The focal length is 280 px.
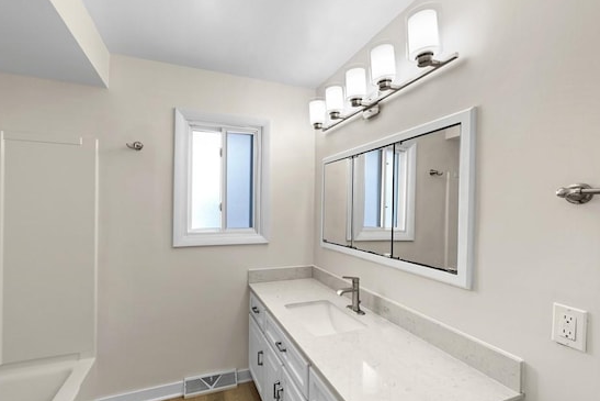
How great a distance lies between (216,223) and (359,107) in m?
1.35

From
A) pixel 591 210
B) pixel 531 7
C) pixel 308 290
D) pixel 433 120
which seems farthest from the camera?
pixel 308 290

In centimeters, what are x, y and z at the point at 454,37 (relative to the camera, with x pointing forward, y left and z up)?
(123, -64, 68)

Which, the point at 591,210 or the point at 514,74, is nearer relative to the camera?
the point at 591,210

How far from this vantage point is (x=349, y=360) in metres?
1.09

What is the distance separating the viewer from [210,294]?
2018 mm

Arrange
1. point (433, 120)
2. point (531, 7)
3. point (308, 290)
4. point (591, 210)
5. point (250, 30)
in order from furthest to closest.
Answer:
1. point (308, 290)
2. point (250, 30)
3. point (433, 120)
4. point (531, 7)
5. point (591, 210)

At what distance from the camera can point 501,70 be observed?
1050 mm

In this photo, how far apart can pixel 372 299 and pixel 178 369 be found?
1.48 meters

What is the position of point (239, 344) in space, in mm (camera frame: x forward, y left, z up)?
(2101, 472, -1108)

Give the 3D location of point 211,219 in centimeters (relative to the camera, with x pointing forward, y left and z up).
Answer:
(218, 71, -15)

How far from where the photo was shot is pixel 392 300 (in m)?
1.50

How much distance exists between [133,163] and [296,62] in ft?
4.31

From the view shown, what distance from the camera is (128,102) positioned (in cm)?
182

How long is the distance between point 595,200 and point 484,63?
0.60m

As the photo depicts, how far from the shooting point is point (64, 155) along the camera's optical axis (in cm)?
166

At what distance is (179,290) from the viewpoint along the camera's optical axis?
1933 millimetres

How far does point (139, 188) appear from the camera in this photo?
6.03ft

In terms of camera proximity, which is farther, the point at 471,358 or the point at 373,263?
the point at 373,263

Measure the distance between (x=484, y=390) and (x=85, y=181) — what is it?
7.37ft

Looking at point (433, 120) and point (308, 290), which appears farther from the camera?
point (308, 290)

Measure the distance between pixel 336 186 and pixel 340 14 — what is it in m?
1.04

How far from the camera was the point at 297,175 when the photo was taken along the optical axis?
2315 mm
